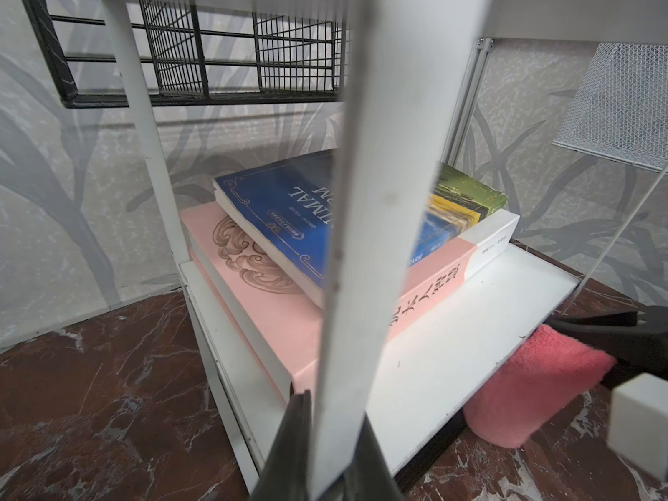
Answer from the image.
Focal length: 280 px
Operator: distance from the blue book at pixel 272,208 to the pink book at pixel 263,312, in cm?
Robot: Somewhere around 7.7 cm.
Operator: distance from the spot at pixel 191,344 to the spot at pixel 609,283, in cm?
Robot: Somewhere around 82.1 cm.
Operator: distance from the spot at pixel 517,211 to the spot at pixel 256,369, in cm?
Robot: Somewhere around 77.1 cm.
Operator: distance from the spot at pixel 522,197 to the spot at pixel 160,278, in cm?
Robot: Somewhere around 81.2 cm.
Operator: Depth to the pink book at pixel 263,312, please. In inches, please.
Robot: I'd estimate 6.1 in.
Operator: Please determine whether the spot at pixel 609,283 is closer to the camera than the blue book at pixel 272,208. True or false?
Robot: false
